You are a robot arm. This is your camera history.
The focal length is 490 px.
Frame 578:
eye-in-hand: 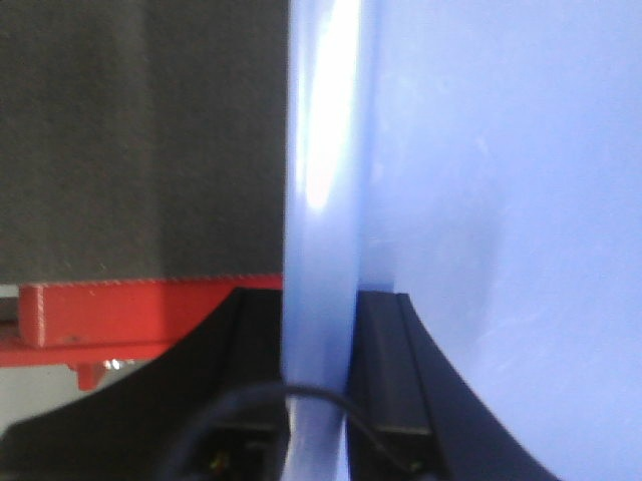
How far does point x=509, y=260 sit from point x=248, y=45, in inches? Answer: Approx. 5.6 inches.
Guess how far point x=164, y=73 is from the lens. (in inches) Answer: Approx. 8.6 inches.
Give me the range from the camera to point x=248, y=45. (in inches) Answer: Approx. 8.5 inches.
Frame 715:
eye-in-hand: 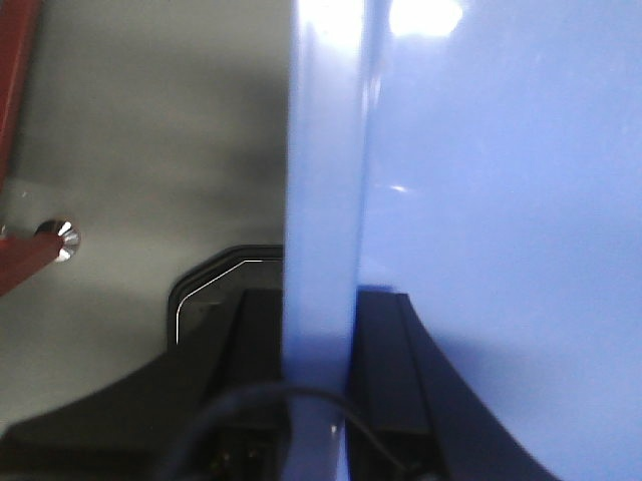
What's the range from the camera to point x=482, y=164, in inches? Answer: Approx. 5.0 inches.
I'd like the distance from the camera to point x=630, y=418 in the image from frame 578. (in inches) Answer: Approx. 6.2 inches.
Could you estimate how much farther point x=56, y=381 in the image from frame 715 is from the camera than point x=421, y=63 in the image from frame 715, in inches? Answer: Approx. 32.6 inches.
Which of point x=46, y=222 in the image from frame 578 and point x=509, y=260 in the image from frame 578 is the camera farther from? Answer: Point x=46, y=222 in the image from frame 578.
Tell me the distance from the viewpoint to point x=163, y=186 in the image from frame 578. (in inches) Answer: Approx. 8.7 inches.
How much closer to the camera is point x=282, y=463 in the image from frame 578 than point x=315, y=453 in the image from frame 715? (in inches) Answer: 0.8 inches.
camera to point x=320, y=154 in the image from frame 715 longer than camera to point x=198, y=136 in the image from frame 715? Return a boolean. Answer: False
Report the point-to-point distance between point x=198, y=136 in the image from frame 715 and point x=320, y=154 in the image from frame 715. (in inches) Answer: Approx. 34.5 inches.
